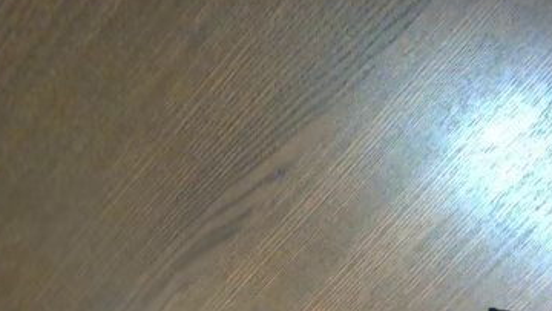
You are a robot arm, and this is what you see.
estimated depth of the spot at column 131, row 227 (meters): 0.291
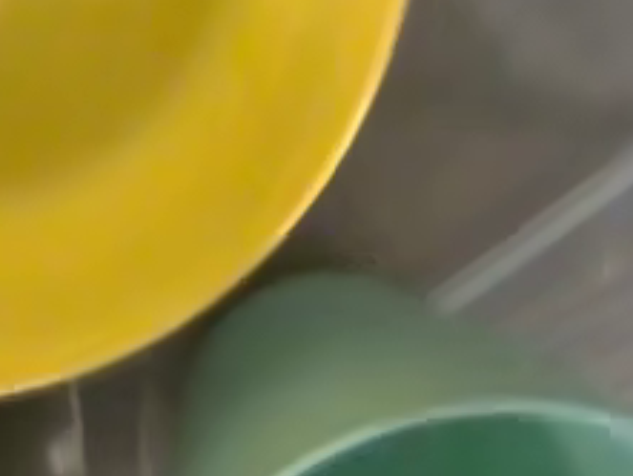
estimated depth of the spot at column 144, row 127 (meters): 0.148
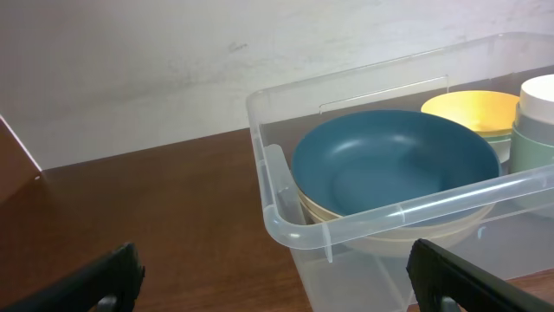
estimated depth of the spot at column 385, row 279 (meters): 0.254
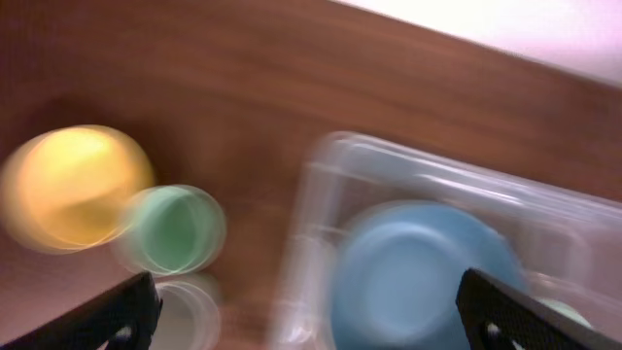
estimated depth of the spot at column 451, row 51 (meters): 0.407
